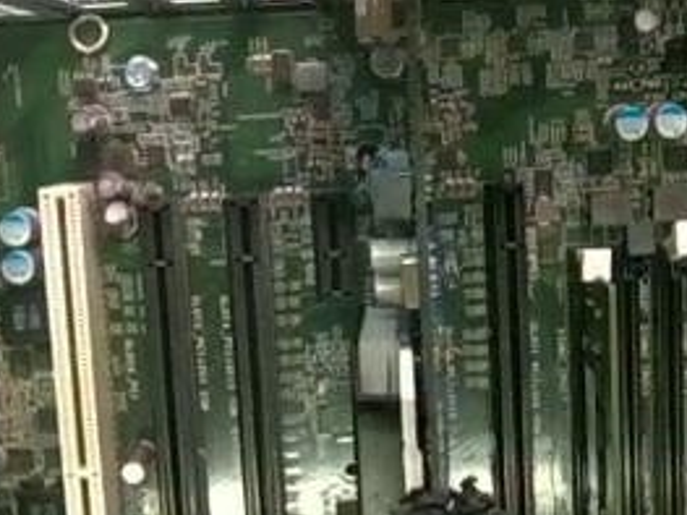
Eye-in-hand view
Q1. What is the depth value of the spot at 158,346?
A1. approximately 0.249 m

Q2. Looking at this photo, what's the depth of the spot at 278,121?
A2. approximately 0.245 m

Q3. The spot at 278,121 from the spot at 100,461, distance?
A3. approximately 0.089 m

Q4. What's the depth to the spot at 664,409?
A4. approximately 0.250 m

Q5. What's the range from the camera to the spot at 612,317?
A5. approximately 0.239 m

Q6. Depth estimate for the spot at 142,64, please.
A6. approximately 0.242 m

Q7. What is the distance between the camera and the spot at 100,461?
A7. approximately 0.244 m

